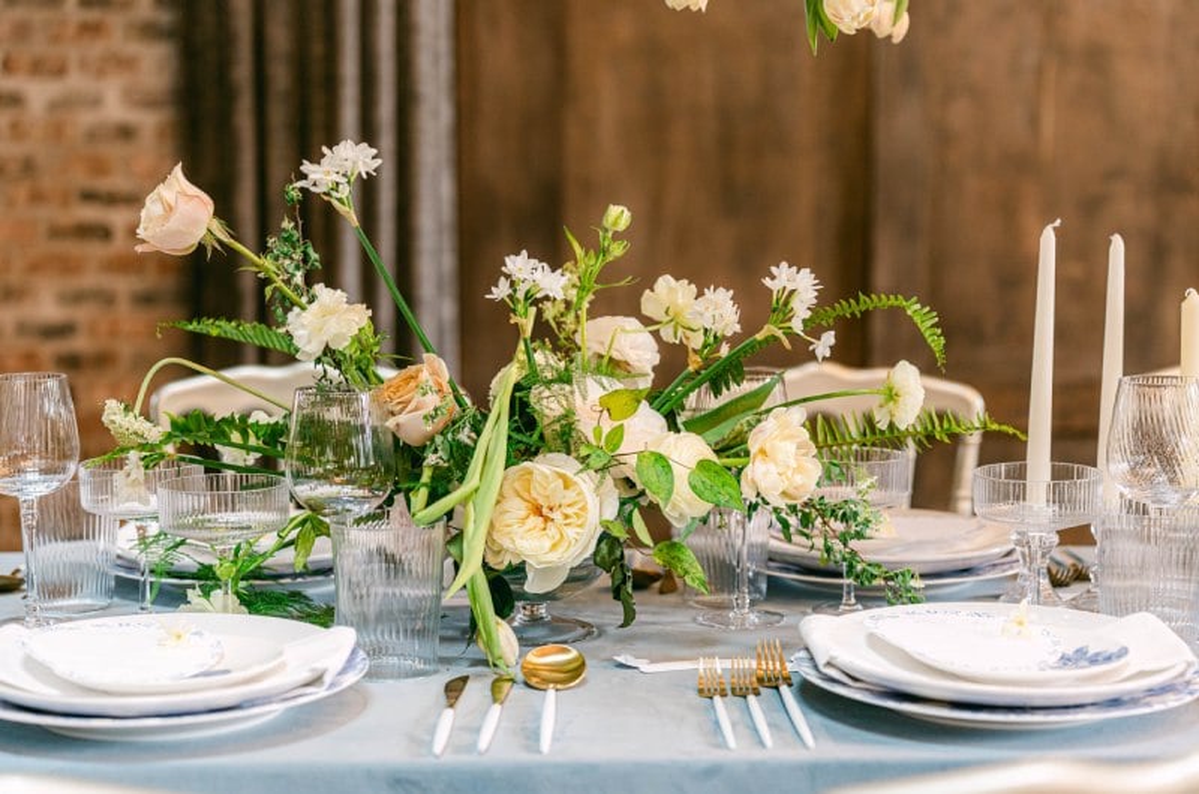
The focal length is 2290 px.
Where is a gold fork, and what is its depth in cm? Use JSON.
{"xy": [783, 683], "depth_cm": 164.4}
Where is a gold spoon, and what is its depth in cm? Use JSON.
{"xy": [552, 680], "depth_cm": 165.0}
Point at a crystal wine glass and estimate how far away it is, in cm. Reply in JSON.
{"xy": [741, 520], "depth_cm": 186.7}
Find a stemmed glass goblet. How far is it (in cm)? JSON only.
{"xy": [868, 487], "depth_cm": 184.4}
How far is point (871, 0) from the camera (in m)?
1.636
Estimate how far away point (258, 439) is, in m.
1.845
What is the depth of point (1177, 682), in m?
1.587
